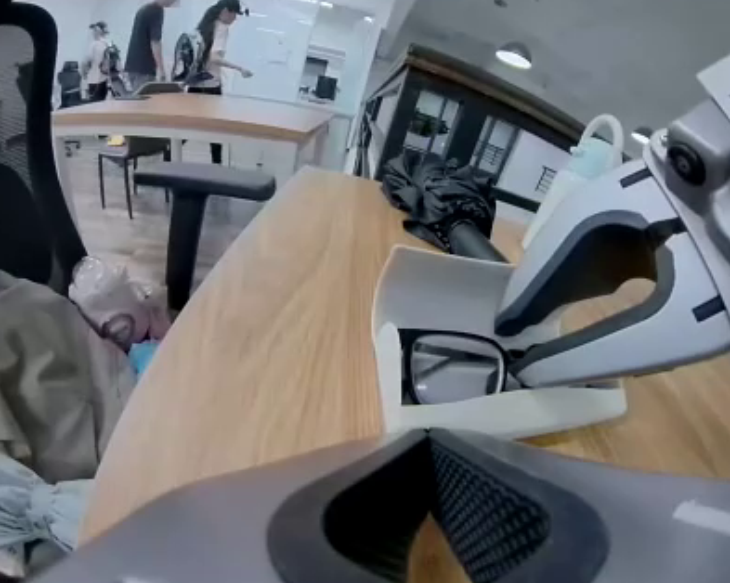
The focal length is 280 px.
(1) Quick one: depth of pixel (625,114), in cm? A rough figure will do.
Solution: ~322 centimeters.
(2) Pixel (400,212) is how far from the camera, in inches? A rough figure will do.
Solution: ~14 inches.
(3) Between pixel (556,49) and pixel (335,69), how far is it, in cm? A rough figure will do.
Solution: ~392 centimeters.
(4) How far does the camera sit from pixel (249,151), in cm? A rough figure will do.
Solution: ~76 centimeters.
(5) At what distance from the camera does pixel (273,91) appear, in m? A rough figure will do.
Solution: ~4.11 meters.
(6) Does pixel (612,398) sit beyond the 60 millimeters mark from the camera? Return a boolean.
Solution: True
